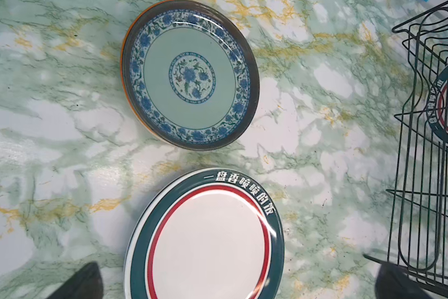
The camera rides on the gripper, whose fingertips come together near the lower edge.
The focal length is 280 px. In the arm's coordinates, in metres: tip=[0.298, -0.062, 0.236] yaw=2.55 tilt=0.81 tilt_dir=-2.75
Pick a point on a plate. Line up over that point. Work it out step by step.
Plate: at (204, 260)
Where the gripper would land: (124, 207)
Offset right in the image ≈ 0.090 m
Offset up in the image ≈ -0.058 m
Image right, in the arm's axes = (cos(yaw), sin(yaw)) = (cos(2.55), sin(2.55)) = (-0.830, 0.558)
Image up, in the arm's axes = (-sin(yaw), cos(yaw)) = (-0.558, -0.830)
Move = offset right * image right + offset up * image up = 0.090 * (-0.830, 0.558) + (-0.058) * (-0.558, -0.830) = (-0.042, 0.098) m
New position = tip + move = (0.298, -0.062) + (-0.042, 0.098) = (0.256, 0.036) m
Distance to move = sqrt((-0.042)^2 + 0.098^2) = 0.107 m
Already lined up (within 0.02 m)? 0.107 >= 0.02, so no
